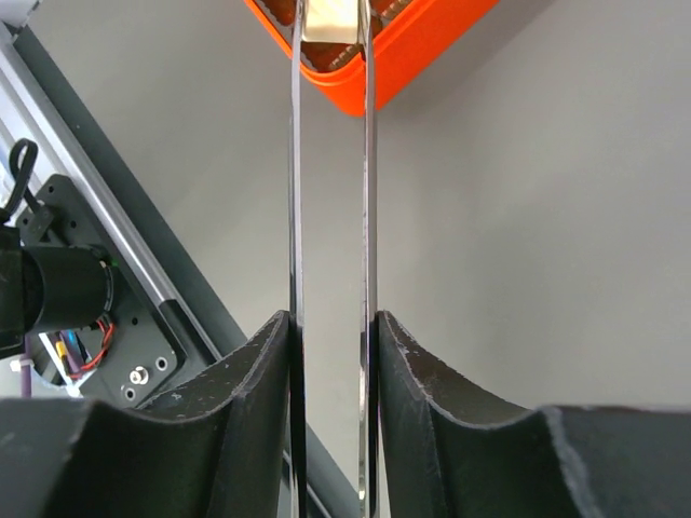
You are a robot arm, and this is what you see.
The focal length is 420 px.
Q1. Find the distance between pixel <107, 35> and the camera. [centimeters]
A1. Roughly 34.7 cm.

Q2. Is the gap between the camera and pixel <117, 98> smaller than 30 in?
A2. yes

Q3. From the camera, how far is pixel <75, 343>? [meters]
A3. Close to 0.347 m.

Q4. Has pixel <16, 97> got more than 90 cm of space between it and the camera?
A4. no

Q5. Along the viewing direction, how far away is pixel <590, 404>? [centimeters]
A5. 22.8 cm from the camera.

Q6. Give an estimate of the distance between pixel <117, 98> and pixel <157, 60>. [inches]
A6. About 1.9 in apart.

